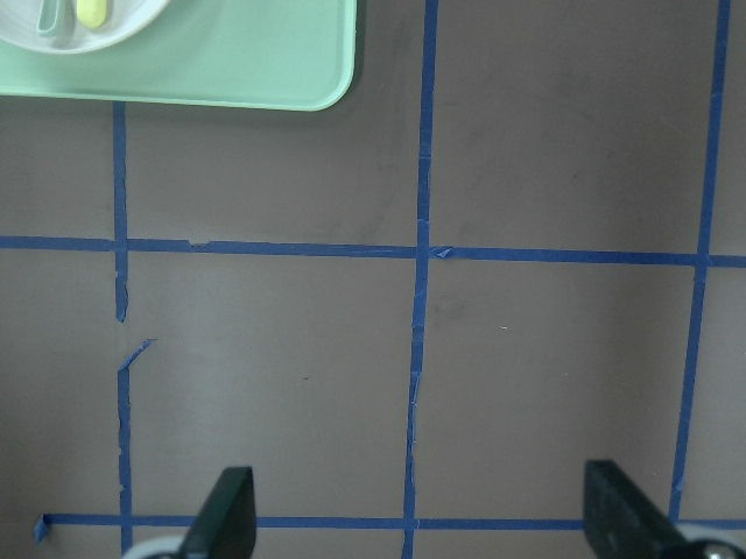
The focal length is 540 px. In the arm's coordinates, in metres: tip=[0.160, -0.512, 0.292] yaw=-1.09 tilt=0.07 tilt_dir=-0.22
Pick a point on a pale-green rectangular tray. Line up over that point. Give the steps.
Pale-green rectangular tray: pixel (229, 52)
Going straight down, the gripper lands at: (378, 332)
Gap right in the image ~ -0.111 m
Gap up in the image ~ 0.224 m
Image right, in the arm's axes = (cos(yaw), sin(yaw)) = (cos(-1.09), sin(-1.09)) = (0.462, -0.887)
Image up, in the arm's axes = (-sin(yaw), cos(yaw)) = (0.887, 0.462)
Move = gap right * image right + gap up * image up = -0.111 * (0.462, -0.887) + 0.224 * (0.887, 0.462) = (0.147, 0.202) m
Goal = tip + move = (0.160, -0.512) + (0.147, 0.202) = (0.307, -0.310) m
Length of the move = sqrt(0.147**2 + 0.202**2) = 0.250 m
Lined up already (within 0.02 m)? 0.250 >= 0.02, so no
